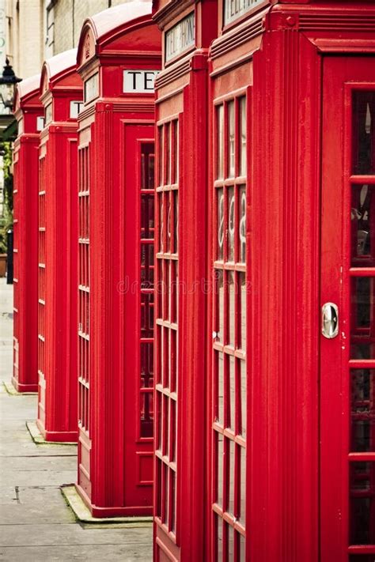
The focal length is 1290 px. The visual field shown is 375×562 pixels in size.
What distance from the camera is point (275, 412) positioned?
4.46m

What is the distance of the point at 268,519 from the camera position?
452 cm

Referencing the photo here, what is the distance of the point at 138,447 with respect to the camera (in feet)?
27.6

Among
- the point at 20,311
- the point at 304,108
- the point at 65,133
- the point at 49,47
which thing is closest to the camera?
the point at 304,108

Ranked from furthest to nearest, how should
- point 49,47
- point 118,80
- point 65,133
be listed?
point 49,47 → point 65,133 → point 118,80

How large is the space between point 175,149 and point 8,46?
33101 mm

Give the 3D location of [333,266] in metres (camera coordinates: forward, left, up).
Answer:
(4.50, -0.51, 0.05)

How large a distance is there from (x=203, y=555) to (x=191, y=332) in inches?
38.7

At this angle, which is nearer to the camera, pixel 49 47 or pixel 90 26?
pixel 90 26

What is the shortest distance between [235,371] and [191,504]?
36.6 inches

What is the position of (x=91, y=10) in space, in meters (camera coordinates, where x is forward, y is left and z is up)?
(18.72, 1.39, 3.91)

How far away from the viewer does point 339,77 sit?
445 cm

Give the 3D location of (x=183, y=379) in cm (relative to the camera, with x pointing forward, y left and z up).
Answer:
(572, 2, -44)

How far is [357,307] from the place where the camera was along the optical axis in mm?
4594

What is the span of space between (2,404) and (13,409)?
1.50 ft

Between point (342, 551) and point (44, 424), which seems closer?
point (342, 551)

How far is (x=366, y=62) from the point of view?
445cm

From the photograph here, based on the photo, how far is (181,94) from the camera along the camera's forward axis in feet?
19.0

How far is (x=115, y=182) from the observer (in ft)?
27.2

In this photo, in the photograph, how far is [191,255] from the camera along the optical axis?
5.62 meters

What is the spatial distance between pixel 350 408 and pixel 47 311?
23.3ft

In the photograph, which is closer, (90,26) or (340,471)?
(340,471)

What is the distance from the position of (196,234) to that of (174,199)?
1.80 ft
